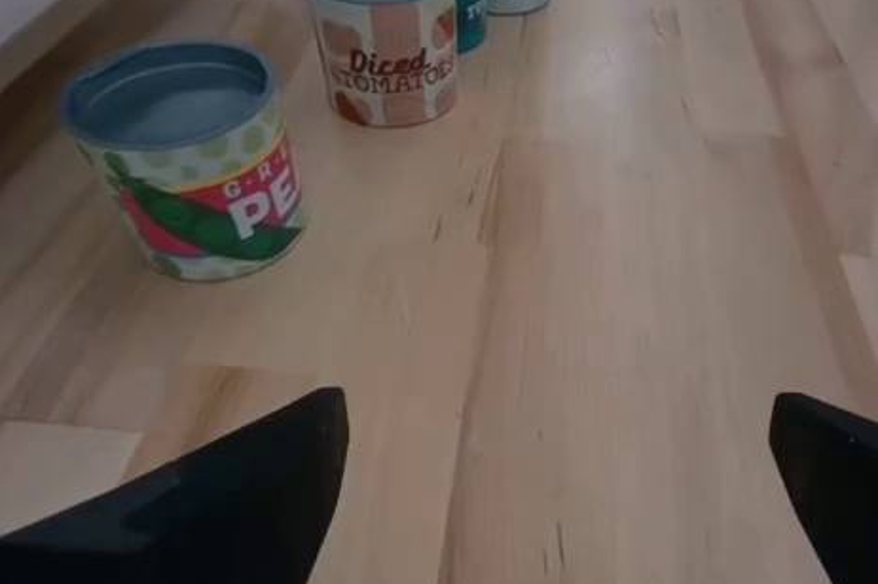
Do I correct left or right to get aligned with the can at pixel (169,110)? left
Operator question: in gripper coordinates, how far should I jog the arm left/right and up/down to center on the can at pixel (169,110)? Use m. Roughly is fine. 0.13 to the left / 0.05 up
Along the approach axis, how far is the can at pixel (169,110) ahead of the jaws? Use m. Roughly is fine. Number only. 0.12
